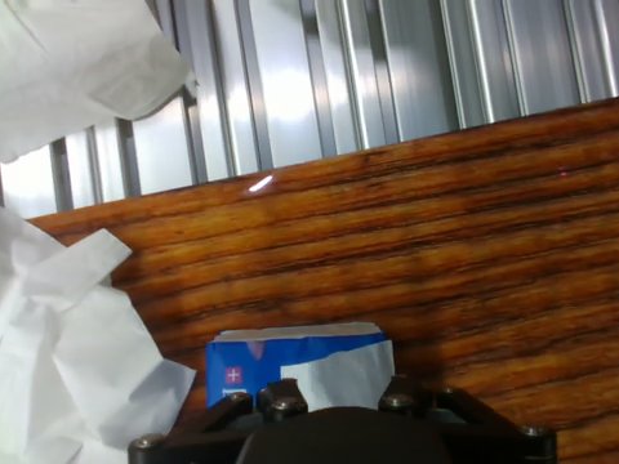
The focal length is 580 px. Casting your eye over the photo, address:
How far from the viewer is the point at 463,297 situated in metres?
0.345

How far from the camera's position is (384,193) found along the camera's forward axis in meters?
0.350

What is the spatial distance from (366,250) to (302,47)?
0.432 ft

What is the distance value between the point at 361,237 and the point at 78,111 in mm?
177

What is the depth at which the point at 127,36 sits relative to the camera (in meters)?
0.308

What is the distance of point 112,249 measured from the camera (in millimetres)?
344

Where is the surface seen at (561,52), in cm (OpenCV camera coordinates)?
(15.7, -11.2, 35.3)

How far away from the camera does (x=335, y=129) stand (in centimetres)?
35.5

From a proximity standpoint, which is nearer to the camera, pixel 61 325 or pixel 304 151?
pixel 61 325

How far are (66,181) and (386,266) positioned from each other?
0.196 metres

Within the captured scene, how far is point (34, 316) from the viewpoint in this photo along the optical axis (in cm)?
32.3

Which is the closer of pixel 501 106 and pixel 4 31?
pixel 4 31

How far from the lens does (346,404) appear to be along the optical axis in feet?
0.915

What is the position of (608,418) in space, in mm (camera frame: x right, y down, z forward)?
(177, 111, 336)

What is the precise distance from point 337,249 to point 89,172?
6.07 inches

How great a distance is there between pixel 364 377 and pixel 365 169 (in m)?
0.127

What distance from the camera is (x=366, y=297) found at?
346 millimetres

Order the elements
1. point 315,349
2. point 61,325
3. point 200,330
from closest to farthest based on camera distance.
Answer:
1. point 315,349
2. point 61,325
3. point 200,330

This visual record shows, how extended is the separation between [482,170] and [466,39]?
0.083 metres

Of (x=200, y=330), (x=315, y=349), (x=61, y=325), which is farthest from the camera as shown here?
(x=200, y=330)

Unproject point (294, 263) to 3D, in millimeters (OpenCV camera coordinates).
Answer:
(-9, 19, 350)

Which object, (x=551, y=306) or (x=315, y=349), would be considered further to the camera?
(x=551, y=306)

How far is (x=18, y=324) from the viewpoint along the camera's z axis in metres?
0.321
